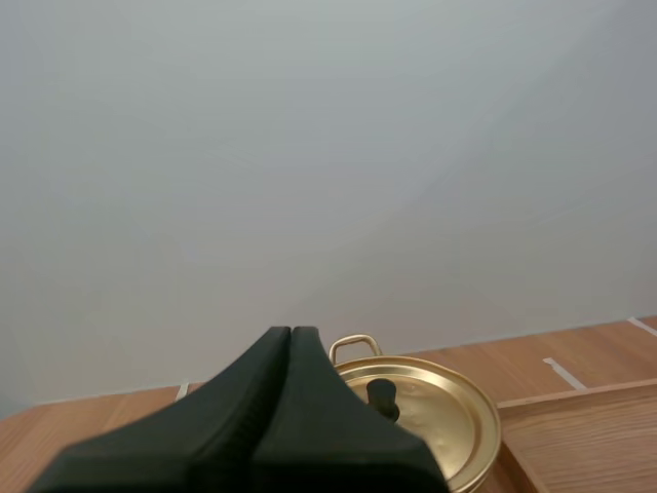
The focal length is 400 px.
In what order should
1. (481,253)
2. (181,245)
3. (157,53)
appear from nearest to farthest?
(157,53), (181,245), (481,253)

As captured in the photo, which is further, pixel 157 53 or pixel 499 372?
pixel 499 372

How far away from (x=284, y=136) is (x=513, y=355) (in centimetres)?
38.5

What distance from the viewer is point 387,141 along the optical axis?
45.0cm

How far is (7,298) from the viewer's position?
0.45 meters

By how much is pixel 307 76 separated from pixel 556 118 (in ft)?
0.96

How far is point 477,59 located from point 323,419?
0.47 m

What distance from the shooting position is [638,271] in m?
0.54

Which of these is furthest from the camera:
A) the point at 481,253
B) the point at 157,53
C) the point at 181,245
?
the point at 481,253

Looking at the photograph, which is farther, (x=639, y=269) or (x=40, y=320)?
(x=639, y=269)

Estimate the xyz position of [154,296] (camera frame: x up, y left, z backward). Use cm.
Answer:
(-6.5, 21.0, -46.9)

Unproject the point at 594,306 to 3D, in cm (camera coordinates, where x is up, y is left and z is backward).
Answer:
(-9.0, -35.7, -54.2)

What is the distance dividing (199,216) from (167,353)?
0.18 metres

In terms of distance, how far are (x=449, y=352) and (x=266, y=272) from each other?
0.26 metres

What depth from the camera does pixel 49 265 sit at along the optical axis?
1.460 feet

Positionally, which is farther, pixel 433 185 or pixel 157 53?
pixel 433 185

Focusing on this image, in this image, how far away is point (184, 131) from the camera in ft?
1.39

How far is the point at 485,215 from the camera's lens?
488mm

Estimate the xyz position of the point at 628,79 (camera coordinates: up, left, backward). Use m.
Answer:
(0.188, -0.344, -0.463)

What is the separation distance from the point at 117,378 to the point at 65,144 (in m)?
0.28

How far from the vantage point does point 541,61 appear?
1.461 feet

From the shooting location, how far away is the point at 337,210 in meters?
0.47

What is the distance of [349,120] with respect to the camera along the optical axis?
43.9cm
